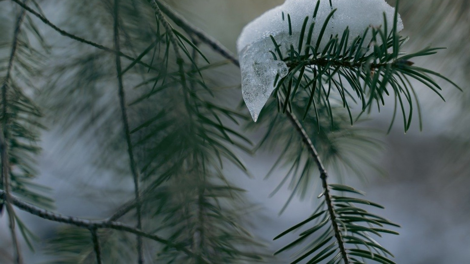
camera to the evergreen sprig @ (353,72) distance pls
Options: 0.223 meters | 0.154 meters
0.223 meters
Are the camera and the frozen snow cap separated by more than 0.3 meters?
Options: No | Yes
No
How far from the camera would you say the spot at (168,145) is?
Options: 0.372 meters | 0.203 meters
0.203 meters
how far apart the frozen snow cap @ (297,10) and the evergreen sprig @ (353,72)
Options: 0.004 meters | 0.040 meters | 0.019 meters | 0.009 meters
0.040 meters
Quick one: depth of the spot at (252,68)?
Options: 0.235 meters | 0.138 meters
0.235 meters
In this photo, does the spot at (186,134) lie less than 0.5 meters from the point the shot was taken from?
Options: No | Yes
Yes
